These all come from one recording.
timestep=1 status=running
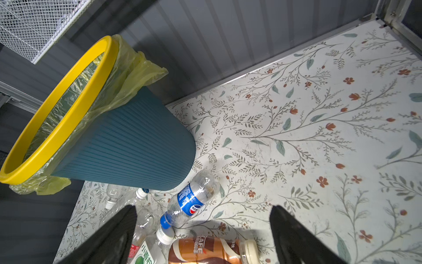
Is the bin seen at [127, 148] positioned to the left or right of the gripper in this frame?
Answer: left
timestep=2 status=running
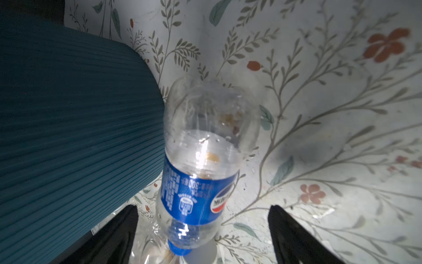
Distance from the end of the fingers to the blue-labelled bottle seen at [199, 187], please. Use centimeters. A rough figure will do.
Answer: approx. 2 cm
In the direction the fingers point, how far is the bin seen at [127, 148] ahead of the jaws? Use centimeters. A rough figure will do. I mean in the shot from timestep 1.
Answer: approx. 16 cm
